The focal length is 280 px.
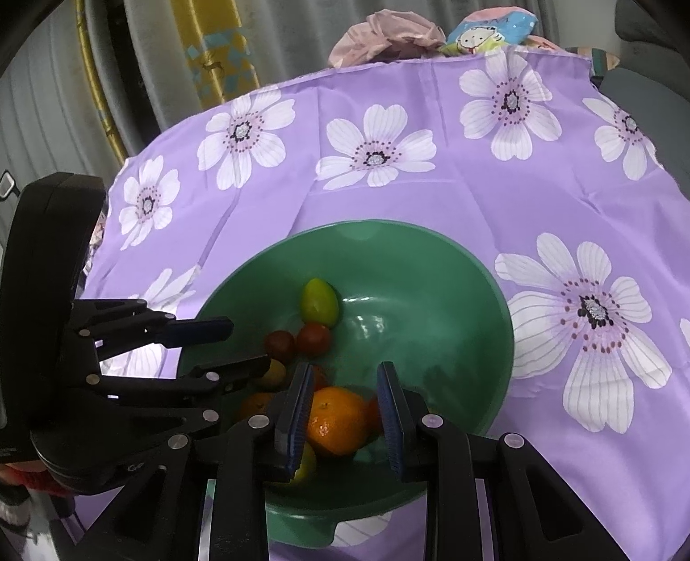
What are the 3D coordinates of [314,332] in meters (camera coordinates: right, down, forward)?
(-0.024, 0.041, 0.215)

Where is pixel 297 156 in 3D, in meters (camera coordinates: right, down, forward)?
(-0.098, -0.257, 0.525)

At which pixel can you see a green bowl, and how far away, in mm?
(464, 305), 174 mm

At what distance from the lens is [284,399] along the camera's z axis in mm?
90

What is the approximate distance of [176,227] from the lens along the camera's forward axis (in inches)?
20.64

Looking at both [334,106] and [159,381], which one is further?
[334,106]

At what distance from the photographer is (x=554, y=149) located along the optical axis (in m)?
0.379

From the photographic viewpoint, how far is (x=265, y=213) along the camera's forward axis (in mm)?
442

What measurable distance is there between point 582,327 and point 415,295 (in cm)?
17.0

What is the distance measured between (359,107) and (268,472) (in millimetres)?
600

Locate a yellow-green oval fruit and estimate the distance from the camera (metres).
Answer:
(319, 301), 0.230 metres

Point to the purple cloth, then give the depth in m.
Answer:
(549, 180), 0.383 m

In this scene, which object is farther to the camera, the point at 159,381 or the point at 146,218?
the point at 146,218

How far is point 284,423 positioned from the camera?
0.241ft

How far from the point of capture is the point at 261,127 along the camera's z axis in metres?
0.513

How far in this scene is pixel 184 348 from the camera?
160mm

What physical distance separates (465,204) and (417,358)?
247mm

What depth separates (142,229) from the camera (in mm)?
573

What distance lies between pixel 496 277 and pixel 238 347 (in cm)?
24.7

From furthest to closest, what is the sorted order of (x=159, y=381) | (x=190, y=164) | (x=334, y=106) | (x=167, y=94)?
1. (x=167, y=94)
2. (x=190, y=164)
3. (x=334, y=106)
4. (x=159, y=381)
